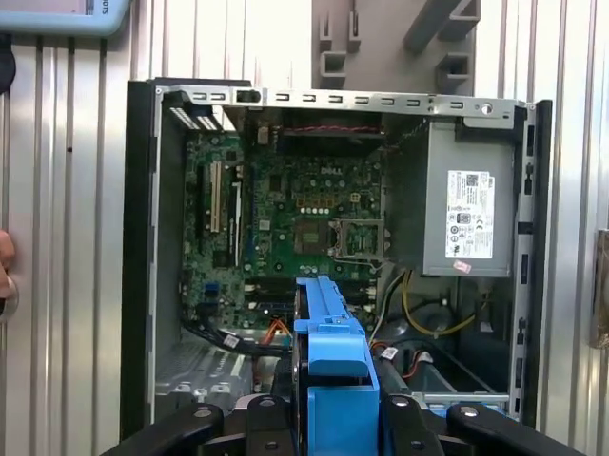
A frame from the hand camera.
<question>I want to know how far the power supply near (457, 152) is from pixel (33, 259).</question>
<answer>Straight line: 20.5 in.</answer>
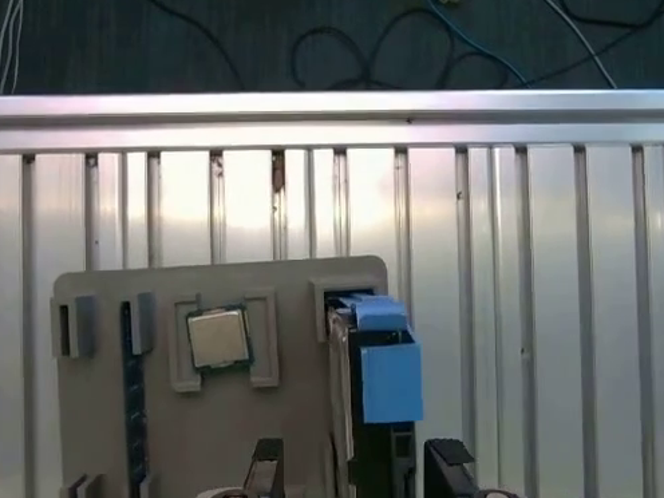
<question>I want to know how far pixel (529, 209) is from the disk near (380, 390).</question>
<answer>Straight line: 8.6 in.</answer>
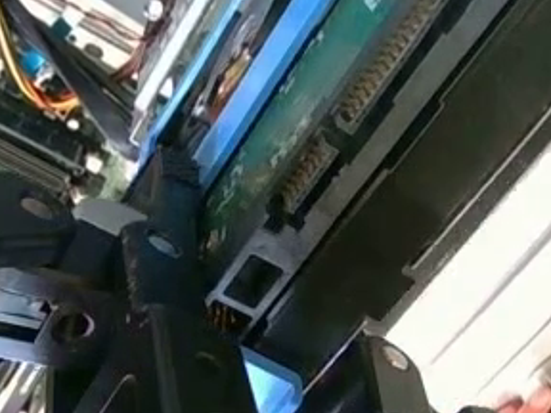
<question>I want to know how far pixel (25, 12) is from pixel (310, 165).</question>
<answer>Straight line: 8.5 in.</answer>
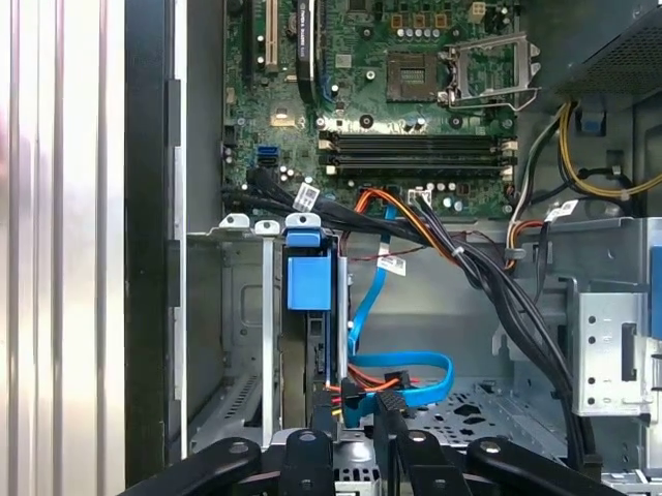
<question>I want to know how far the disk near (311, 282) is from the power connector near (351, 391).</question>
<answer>Straight line: 2.5 in.</answer>
